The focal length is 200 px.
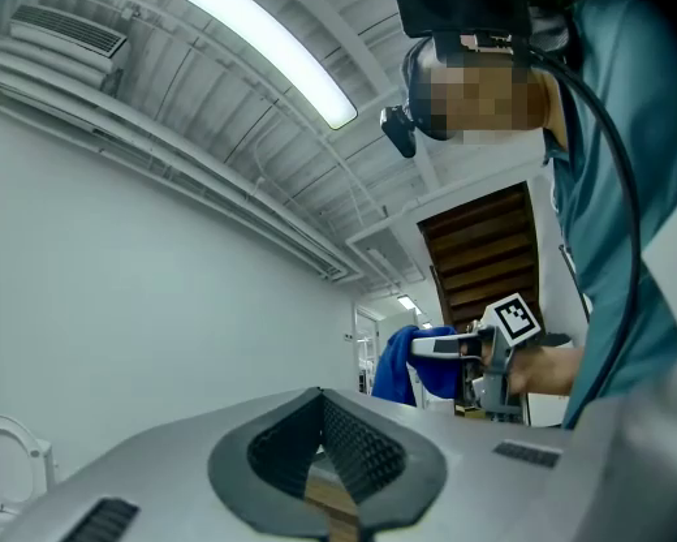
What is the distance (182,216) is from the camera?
52.19 inches

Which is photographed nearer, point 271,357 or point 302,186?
point 271,357

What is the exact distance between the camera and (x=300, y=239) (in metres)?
1.97

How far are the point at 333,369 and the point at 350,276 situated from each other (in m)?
1.23

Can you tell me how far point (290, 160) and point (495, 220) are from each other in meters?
2.15

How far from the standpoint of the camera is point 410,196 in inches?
79.93

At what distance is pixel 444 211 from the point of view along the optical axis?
2.00m

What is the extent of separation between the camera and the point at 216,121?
1.23m

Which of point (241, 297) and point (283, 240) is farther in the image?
point (283, 240)

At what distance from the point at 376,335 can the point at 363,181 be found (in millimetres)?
2687

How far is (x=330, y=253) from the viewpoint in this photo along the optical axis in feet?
7.59

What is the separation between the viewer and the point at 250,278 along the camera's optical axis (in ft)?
5.57

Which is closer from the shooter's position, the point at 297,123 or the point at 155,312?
the point at 155,312

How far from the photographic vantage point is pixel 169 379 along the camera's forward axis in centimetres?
86.4

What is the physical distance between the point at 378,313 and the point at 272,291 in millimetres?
2461

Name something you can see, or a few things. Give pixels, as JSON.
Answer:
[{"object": "blue cloth", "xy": [397, 368]}]

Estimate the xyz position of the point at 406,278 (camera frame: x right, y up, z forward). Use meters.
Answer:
(1.122, -0.105, 3.182)

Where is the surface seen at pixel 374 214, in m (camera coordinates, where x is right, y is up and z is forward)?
(0.408, 0.645, 2.223)
